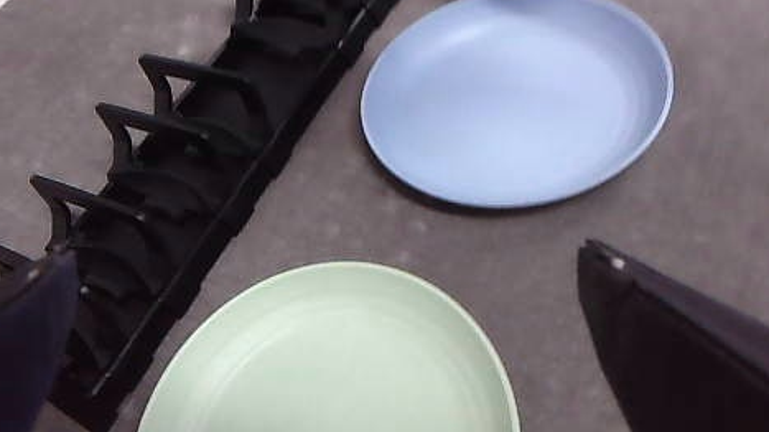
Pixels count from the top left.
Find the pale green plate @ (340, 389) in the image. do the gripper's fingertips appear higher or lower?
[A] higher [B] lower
A

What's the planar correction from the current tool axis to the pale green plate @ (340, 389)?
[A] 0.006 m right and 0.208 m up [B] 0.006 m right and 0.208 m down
B

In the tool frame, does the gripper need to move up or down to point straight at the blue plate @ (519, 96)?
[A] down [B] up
A

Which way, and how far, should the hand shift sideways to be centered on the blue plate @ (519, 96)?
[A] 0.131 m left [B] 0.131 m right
B

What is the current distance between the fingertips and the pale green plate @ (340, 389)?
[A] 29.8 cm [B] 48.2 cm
A

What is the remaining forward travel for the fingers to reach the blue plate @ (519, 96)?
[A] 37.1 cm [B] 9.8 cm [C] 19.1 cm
A

